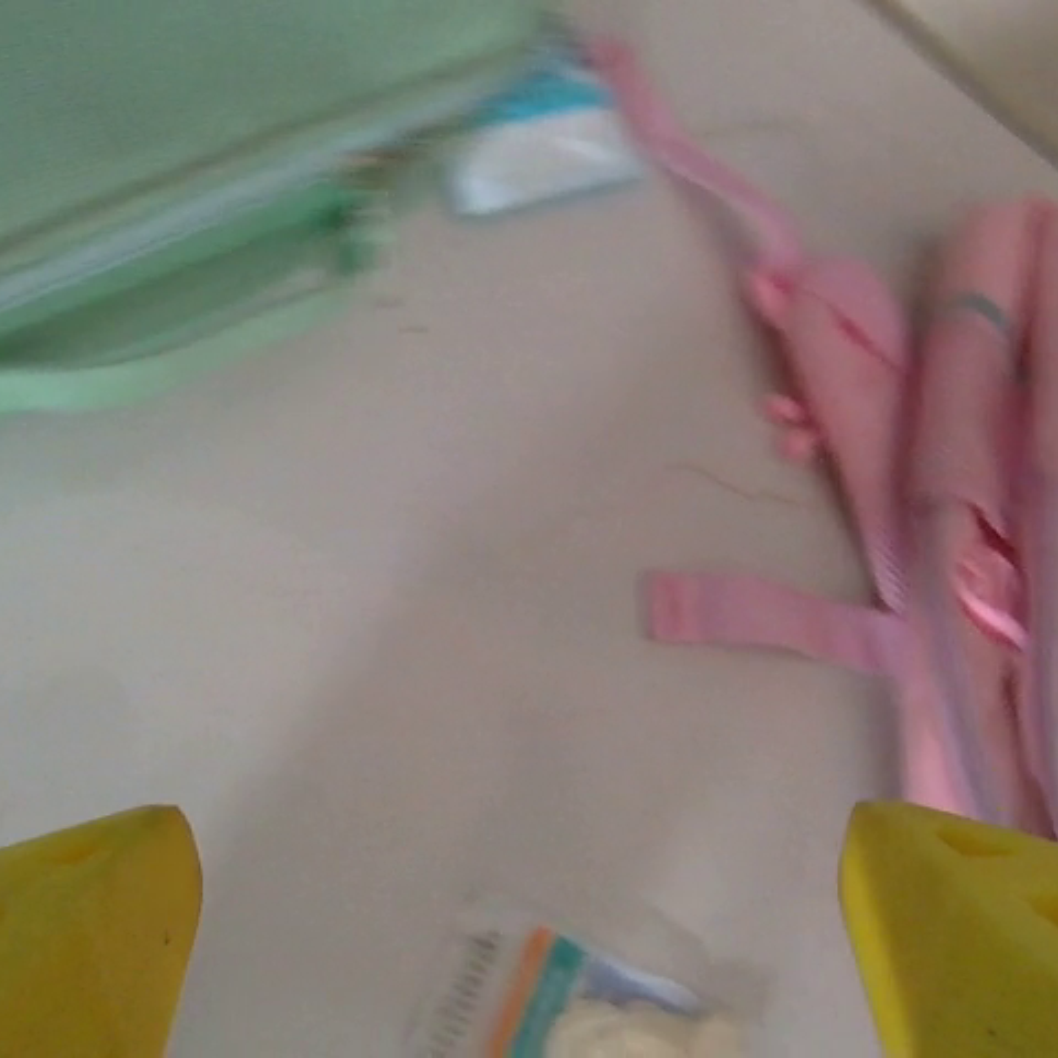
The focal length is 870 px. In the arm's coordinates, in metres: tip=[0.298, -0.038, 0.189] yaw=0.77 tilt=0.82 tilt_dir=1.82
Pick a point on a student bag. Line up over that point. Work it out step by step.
Student bag: pixel (1054, 549)
Going straight down, the gripper lands at: (232, 786)
Gap right in the picture ≈ 0.296 m
Gap up in the picture ≈ 0.081 m
Picture right, in the arm's axes = (cos(yaw), sin(yaw)) = (cos(0.77), sin(0.77)) = (0.718, 0.696)
Picture up, in the arm's axes = (-sin(yaw), cos(yaw)) = (-0.696, 0.718)
Move = gap right × picture right + gap up × picture up = 0.296 × (0.718, 0.696) + 0.081 × (-0.696, 0.718) = (0.156, 0.264) m
Target = tip + move = (0.298, -0.038) + (0.156, 0.264) = (0.454, 0.226) m
Length of the move = √(0.156² + 0.264²) = 0.307 m
Lined up before moving (within 0.02 m)? 0.307 ≥ 0.02, so no
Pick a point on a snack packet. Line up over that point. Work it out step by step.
Snack packet: pixel (569, 1001)
Going straight down, the gripper lands at: (232, 786)
Gap right in the picture ≈ 0.108 m
Gap up in the picture ≈ -0.070 m
Picture right, in the arm's axes = (cos(yaw), sin(yaw)) = (cos(0.77), sin(0.77)) = (0.718, 0.696)
Picture up, in the arm's axes = (-sin(yaw), cos(yaw)) = (-0.696, 0.718)
Move = gap right × picture right + gap up × picture up = 0.108 × (0.718, 0.696) + (-0.070) × (-0.696, 0.718) = (0.126, 0.025) m
Target = tip + move = (0.298, -0.038) + (0.126, 0.025) = (0.424, -0.013) m
Length of the move = √(0.126² + 0.025²) = 0.128 m
Lined up before moving (within 0.02 m)? 0.128 ≥ 0.02, so no
